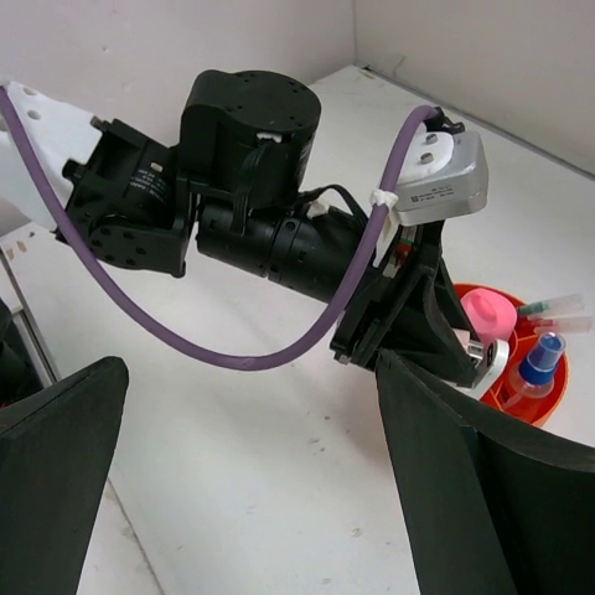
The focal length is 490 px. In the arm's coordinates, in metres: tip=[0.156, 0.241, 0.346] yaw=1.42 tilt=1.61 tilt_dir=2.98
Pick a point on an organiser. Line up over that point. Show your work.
Organiser: pixel (544, 392)
Where the gripper would land: below the image
Offset right in the image ~ 0.182 m
Offset up in the image ~ 0.102 m
Image right, in the arm's axes = (cos(yaw), sin(yaw)) = (cos(1.42), sin(1.42)) = (0.150, 0.989)
Image up, in the arm's axes = (-sin(yaw), cos(yaw)) = (-0.989, 0.150)
Move = offset right * image right + offset up * image up = 0.182 * (0.150, 0.989) + 0.102 * (-0.989, 0.150) = (-0.074, 0.195) m
New position = tip + move = (0.156, 0.241) + (-0.074, 0.195) = (0.082, 0.436) m
Length of the move = sqrt((-0.074)**2 + 0.195**2) = 0.209 m
Lined up already (within 0.02 m)? 0.209 >= 0.02, so no
